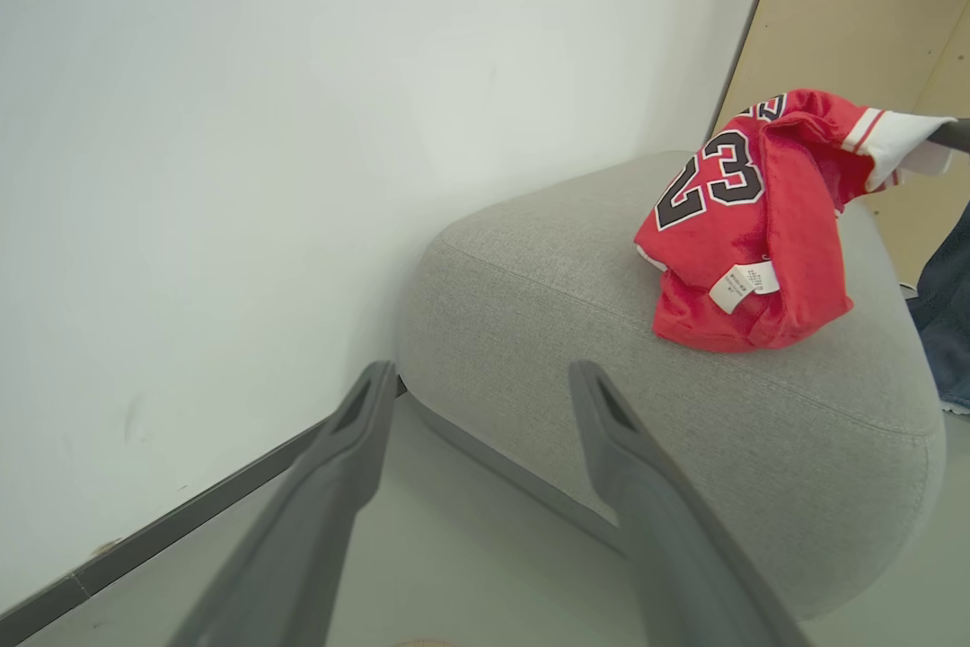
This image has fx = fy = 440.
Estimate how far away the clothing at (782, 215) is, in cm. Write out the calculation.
Actual size: about 22.9 cm
Edge pixels: (687, 346), (862, 106)
Size in the image = sqrt((862 - 687)^2 + (346 - 106)^2) = 297 px
Distance from the camera = focal length * actual size / size in the image = 440 * 22.9 / 297 = 33.9 cm
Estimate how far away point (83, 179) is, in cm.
29.6
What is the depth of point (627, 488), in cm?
7.6
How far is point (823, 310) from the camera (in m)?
0.32
